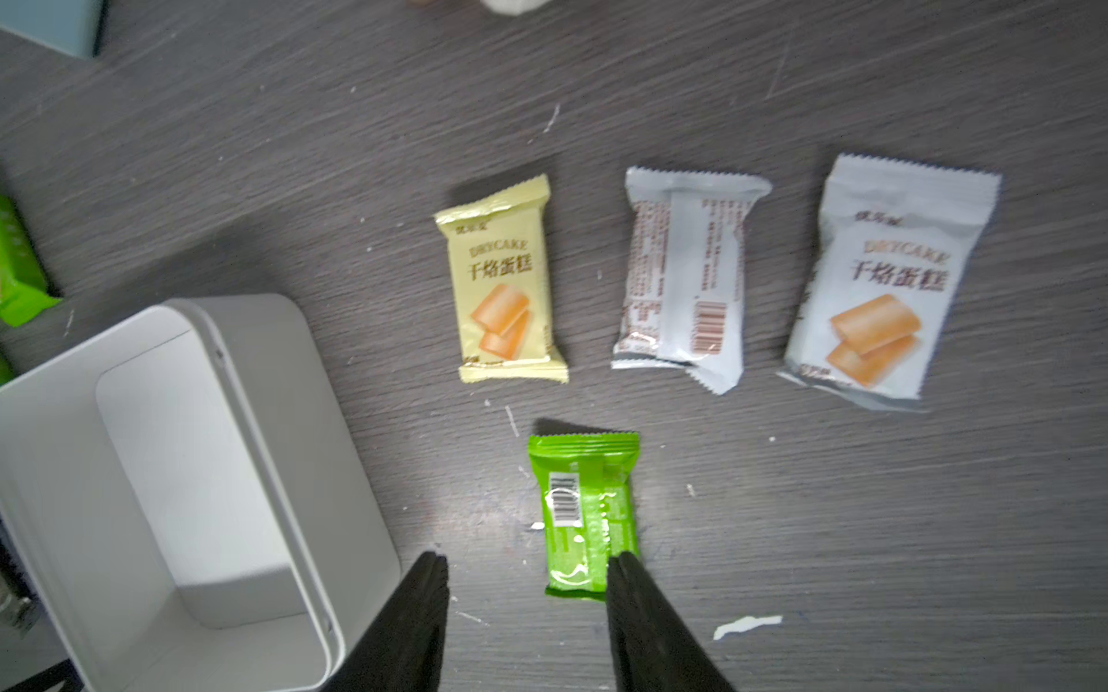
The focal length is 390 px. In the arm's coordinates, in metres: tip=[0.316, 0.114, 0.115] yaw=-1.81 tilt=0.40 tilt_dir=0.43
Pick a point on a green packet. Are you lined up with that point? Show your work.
Green packet: at (582, 465)
Going straight down, the gripper lands at: (594, 421)
Error right in the picture ≈ -0.005 m
Error up in the picture ≈ -0.018 m
Picture right, in the arm's axes = (cos(yaw), sin(yaw)) = (cos(-1.81), sin(-1.81)) = (-0.237, -0.972)
Picture up, in the arm's axes = (-sin(yaw), cos(yaw)) = (0.972, -0.237)
Move = error right × picture right + error up × picture up = -0.005 × (-0.237, -0.972) + (-0.018) × (0.972, -0.237) = (-0.016, 0.009) m
Target = tip + move = (0.316, 0.114) + (-0.016, 0.009) = (0.300, 0.123) m
Distance to move = √((-0.016)² + 0.009²) = 0.018 m
Lined up (within 0.02 m)? 0.018 < 0.02, so yes
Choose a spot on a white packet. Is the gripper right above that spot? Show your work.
White packet: at (682, 304)
Going straight down, the gripper lands at: (594, 421)
Error right in the picture ≈ 0.036 m
Error up in the picture ≈ 0.057 m
Picture right, in the arm's axes = (cos(yaw), sin(yaw)) = (cos(-1.81), sin(-1.81)) = (-0.237, -0.972)
Picture up, in the arm's axes = (-sin(yaw), cos(yaw)) = (0.972, -0.237)
Move = error right × picture right + error up × picture up = 0.036 × (-0.237, -0.972) + 0.057 × (0.972, -0.237) = (0.047, -0.049) m
Target = tip + move = (0.316, 0.114) + (0.047, -0.049) = (0.363, 0.065) m
Distance to move = √(0.047² + (-0.049)²) = 0.068 m
Lined up (within 0.02 m)? 0.068 ≥ 0.02, so no
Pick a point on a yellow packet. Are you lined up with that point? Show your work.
Yellow packet: at (490, 229)
Going straight down, the gripper lands at: (594, 421)
Error right in the picture ≈ -0.048 m
Error up in the picture ≈ 0.087 m
Picture right, in the arm's axes = (cos(yaw), sin(yaw)) = (cos(-1.81), sin(-1.81)) = (-0.237, -0.972)
Picture up, in the arm's axes = (-sin(yaw), cos(yaw)) = (0.972, -0.237)
Move = error right × picture right + error up × picture up = -0.048 × (-0.237, -0.972) + 0.087 × (0.972, -0.237) = (0.096, 0.026) m
Target = tip + move = (0.316, 0.114) + (0.096, 0.026) = (0.412, 0.140) m
Distance to move = √(0.096² + 0.026²) = 0.099 m
Lined up (within 0.02 m)? 0.099 ≥ 0.02, so no
